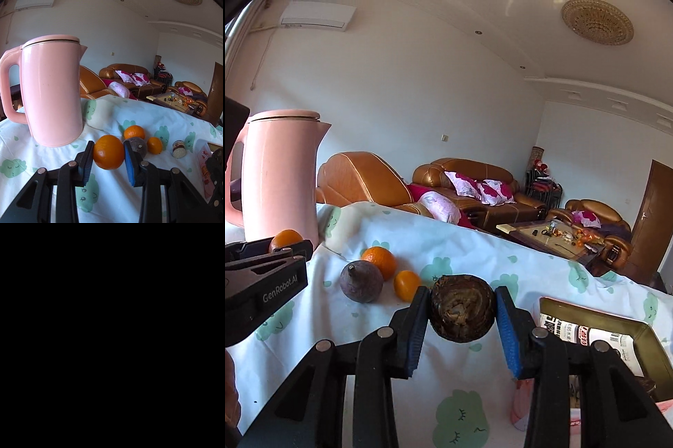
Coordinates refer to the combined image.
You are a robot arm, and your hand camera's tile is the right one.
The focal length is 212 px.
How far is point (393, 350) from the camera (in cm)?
6.8
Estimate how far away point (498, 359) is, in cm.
18.6
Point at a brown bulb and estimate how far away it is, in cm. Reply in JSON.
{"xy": [462, 308], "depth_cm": 10.0}
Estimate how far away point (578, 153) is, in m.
3.688
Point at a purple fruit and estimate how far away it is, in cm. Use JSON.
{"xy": [361, 280], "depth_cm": 20.4}
